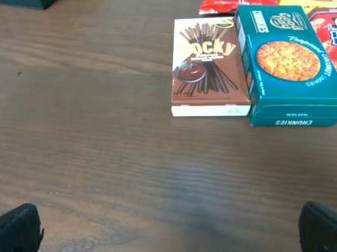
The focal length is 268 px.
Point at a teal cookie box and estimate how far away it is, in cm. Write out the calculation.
Pixel: (287, 62)
Edge pixels: (245, 72), (329, 59)
Size in pixels = √((329 - 245)² + (72 - 59)²) = 85 px
Actual size ≈ 7.8 cm
Distance from the camera = focal length × actual size / size in pixels = 268 × 7.8 / 85 = 24.6 cm
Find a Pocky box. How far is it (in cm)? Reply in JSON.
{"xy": [205, 67], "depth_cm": 27.8}
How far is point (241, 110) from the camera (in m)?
0.257
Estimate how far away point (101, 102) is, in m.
0.288
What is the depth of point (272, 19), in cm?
29.5
